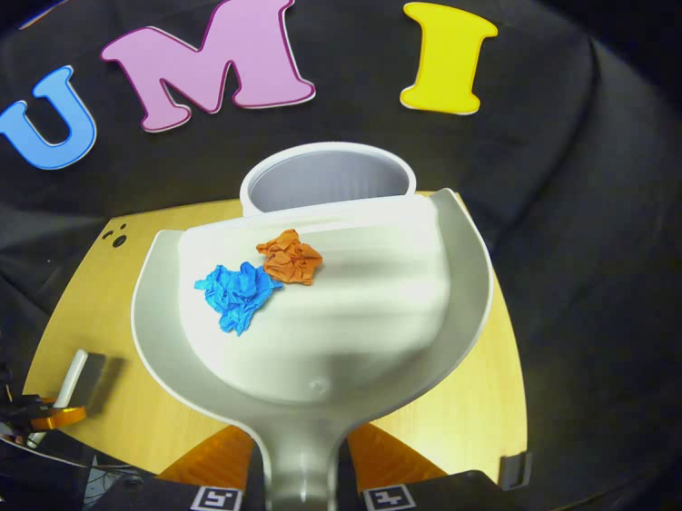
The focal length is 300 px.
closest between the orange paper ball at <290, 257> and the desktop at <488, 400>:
The orange paper ball.
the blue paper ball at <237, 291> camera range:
168 mm.
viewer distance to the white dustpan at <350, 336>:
150 mm.
